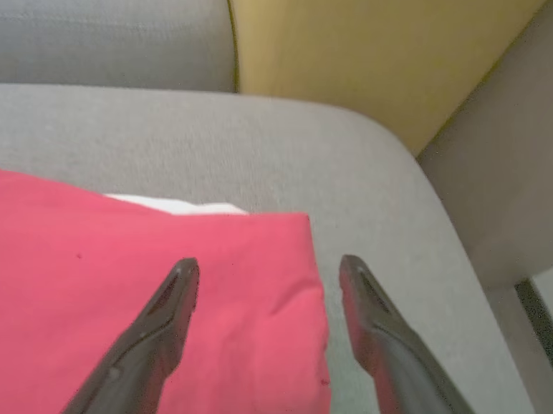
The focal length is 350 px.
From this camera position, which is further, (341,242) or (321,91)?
(321,91)

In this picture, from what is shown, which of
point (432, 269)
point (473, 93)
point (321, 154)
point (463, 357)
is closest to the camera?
point (463, 357)

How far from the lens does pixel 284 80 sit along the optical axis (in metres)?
0.439

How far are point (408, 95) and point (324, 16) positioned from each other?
15.8 cm

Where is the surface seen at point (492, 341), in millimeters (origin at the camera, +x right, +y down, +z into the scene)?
(150, 94, 241)

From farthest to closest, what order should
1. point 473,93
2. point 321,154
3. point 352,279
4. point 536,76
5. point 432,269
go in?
point 473,93, point 536,76, point 321,154, point 432,269, point 352,279

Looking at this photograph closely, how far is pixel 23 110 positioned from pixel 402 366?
310 mm

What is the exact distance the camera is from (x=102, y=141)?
25.8 centimetres

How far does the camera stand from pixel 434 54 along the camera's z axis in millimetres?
420

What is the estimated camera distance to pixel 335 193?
0.286 meters

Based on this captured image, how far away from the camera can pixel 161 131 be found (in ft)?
0.924

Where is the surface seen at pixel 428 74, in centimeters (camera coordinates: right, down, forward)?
(18.2, -15.8, 44.3)

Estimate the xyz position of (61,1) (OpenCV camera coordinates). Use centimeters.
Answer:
(-23.8, -22.7, 39.3)

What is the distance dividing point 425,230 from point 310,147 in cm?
11.9

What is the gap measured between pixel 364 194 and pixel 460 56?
25.5 centimetres

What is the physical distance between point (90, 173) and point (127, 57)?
0.805ft

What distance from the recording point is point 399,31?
388mm

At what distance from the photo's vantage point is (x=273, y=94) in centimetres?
45.7

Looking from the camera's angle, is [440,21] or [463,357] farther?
[440,21]

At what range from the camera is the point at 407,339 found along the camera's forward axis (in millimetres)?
76

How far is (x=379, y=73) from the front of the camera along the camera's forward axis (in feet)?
1.410

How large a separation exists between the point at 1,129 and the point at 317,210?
0.773 feet

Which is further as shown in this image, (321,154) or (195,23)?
(195,23)
